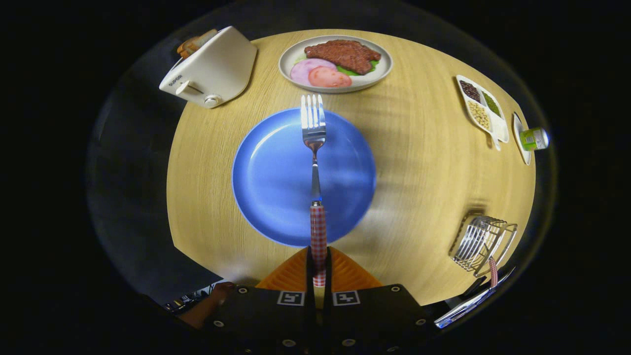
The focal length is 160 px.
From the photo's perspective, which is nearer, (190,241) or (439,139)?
(439,139)

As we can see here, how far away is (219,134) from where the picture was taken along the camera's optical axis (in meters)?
0.250

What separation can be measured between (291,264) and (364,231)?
14.0 cm

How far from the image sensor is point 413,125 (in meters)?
0.197

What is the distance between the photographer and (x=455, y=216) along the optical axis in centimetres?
18.4

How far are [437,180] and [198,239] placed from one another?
0.496 metres

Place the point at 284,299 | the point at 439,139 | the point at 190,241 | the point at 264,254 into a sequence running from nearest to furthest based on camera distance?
the point at 284,299 < the point at 439,139 < the point at 264,254 < the point at 190,241

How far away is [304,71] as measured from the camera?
0.208 m

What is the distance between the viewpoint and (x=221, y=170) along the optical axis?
25.3 cm

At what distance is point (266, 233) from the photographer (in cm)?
21.3

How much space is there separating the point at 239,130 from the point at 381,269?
14.05 inches

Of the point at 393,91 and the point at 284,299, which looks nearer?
the point at 284,299

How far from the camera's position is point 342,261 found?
108 millimetres

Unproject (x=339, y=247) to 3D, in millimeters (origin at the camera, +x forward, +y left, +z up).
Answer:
(222, -30, -108)

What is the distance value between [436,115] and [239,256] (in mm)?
457

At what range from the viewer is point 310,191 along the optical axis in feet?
0.720

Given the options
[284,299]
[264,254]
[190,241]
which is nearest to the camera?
[284,299]

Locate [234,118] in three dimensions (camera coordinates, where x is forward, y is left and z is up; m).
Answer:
(0.244, 0.156, 0.137)

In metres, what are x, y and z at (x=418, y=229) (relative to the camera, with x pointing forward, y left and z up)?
(0.199, -0.145, -0.076)

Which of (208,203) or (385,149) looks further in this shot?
(208,203)

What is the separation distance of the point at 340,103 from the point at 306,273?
0.246 m

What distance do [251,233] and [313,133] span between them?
220 millimetres

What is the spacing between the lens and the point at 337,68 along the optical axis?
0.680 feet
